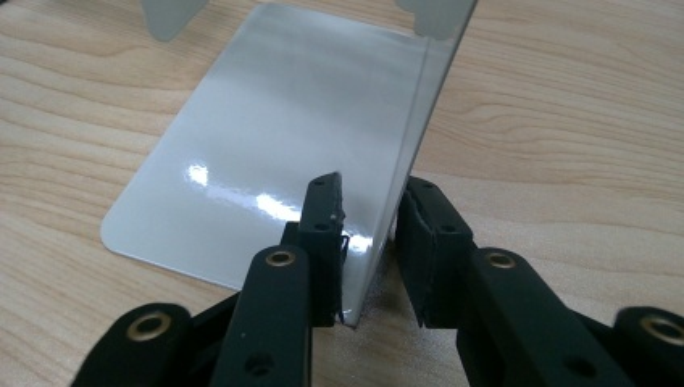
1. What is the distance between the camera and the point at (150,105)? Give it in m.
0.138 metres.
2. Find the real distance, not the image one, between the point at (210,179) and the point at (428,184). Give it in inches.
2.9 inches.
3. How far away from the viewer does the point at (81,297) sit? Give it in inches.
3.9 inches.
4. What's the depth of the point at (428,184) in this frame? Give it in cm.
9.2 centimetres.
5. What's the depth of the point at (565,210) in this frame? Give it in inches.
4.8 inches.
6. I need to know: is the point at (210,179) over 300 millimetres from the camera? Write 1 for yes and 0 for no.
0
